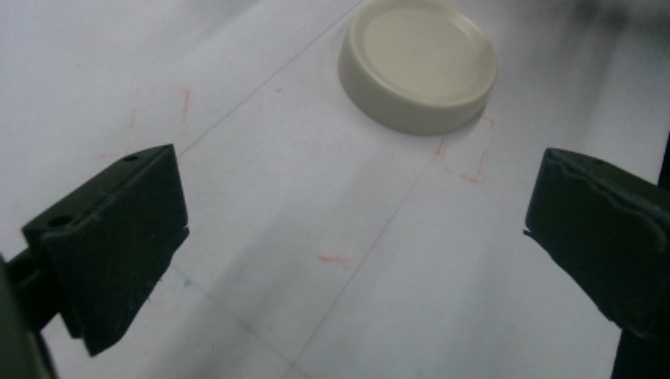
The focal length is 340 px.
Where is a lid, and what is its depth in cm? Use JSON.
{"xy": [419, 63], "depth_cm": 16.8}
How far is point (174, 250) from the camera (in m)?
0.078
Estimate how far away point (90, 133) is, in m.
0.149
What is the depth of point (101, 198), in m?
0.061
